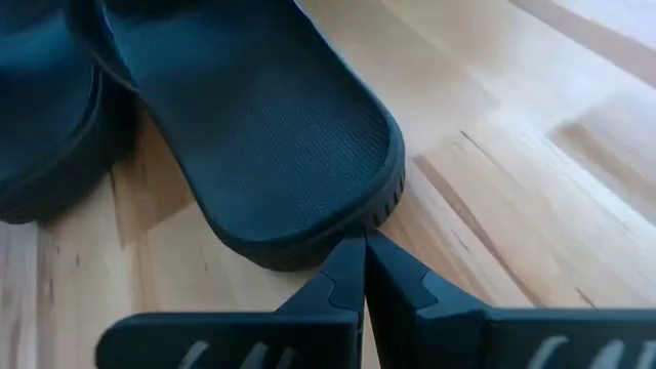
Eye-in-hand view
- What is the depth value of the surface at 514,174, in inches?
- about 4.9in
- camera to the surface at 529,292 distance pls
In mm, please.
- about 106mm
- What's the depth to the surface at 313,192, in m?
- about 0.118m
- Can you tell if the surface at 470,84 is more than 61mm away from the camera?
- yes
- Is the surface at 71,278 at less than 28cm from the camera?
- yes
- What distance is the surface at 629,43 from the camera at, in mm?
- about 139mm
